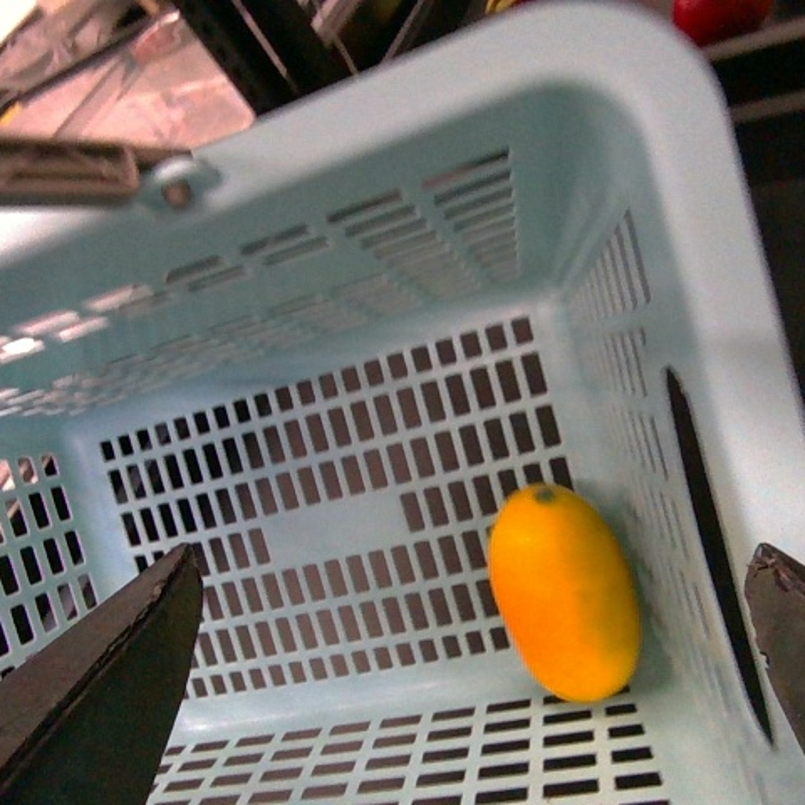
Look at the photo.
**Question:** Let me know the depth of the mango. (in meters) Roughly is fine. Answer in a sentence.
**Answer:** The distance from the camera to the mango comes out to 0.30 meters.

**Question:** How wide does the hand have to open to take the mango? (in meters) Roughly is fine. Tell me briefly.
**Answer:** The true width of the mango is 0.07 meters.

**Question:** Let me know the length of the mango. (in meters) Roughly is fine. Tell me briefly.
**Answer:** Tip to tip, the mango measures about 0.10 meters.

